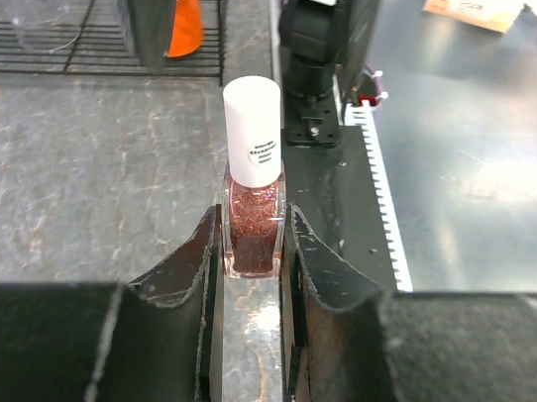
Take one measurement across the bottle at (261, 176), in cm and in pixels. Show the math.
True size ~ 1.9 cm
Opposite edges: (225, 176), (283, 176)
Size in pixels = 283 - 225 = 58 px
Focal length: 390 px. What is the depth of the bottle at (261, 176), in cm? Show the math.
Depth = focal length * true size / size in pixels = 390 * 1.9 / 58 = 12.8 cm
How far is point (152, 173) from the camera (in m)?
0.449
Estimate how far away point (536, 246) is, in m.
0.425
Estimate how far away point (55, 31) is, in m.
0.557
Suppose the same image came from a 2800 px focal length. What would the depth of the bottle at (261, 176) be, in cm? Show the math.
Depth = focal length * true size / size in pixels = 2800 * 1.9 / 58 = 91.7 cm
